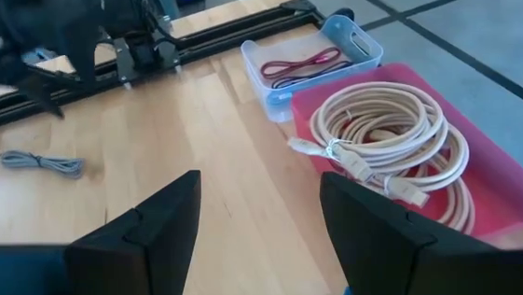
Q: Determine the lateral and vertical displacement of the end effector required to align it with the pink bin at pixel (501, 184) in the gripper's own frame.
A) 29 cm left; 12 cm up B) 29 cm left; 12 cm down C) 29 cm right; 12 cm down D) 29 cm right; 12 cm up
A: C
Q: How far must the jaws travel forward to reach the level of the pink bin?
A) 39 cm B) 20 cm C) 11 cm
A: B
